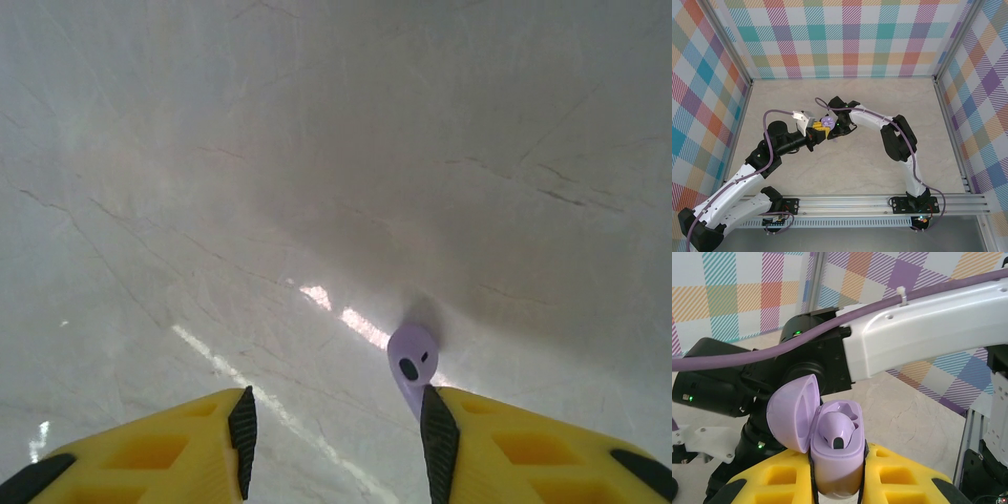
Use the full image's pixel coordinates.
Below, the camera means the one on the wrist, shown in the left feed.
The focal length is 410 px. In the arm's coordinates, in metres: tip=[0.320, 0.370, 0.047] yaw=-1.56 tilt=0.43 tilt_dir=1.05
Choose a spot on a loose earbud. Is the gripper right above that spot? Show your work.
Loose earbud: at (411, 361)
Going straight down, the gripper lands at: (378, 343)
Error right in the image ≈ 0.013 m
Error up in the image ≈ 0.005 m (measured in the arm's xy plane; from this camera angle, the point appears below the landing spot)
Image right, in the arm's axes = (cos(yaw), sin(yaw)) = (cos(-1.56), sin(-1.56)) = (0.011, -1.000)
Image up, in the arm's axes = (-sin(yaw), cos(yaw)) = (1.000, 0.011)
Move = error right × image right + error up × image up = 0.013 × (0.011, -1.000) + 0.005 × (1.000, 0.011) = (0.005, -0.013) m
Goal = tip + move = (0.320, 0.370) + (0.005, -0.013) = (0.325, 0.357) m
Length of the move = √(0.005² + (-0.013)²) = 0.014 m
Lined up (within 0.02 m)? 0.014 < 0.02, so yes
